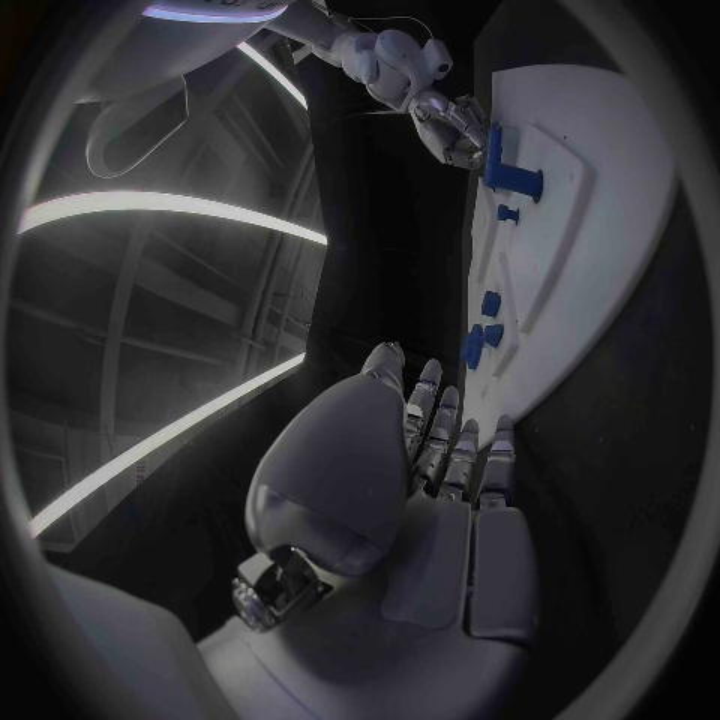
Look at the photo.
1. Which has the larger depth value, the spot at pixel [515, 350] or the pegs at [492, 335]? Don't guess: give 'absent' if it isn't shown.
The pegs at [492, 335].
